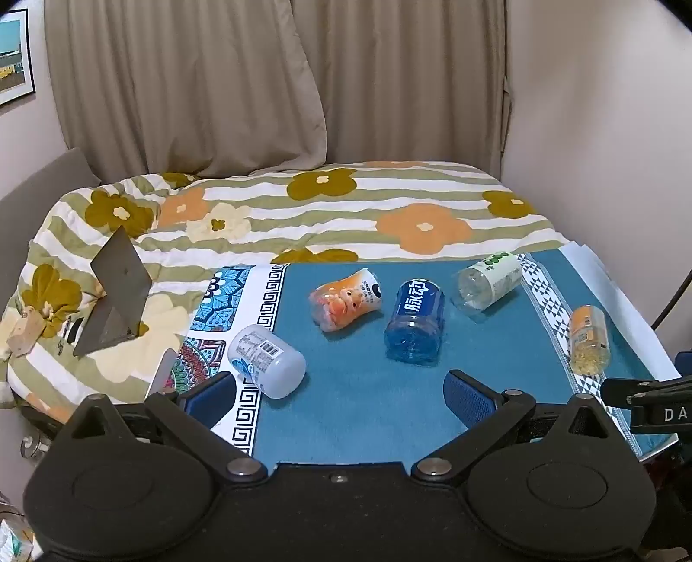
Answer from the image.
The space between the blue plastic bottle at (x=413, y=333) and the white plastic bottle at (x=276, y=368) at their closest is 93 mm.
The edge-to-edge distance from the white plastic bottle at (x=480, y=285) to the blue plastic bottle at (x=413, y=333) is 58 mm.
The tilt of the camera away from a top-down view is 50°.
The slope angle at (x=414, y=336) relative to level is 84°.
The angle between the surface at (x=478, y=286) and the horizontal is 82°.
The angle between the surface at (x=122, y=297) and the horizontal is 84°.
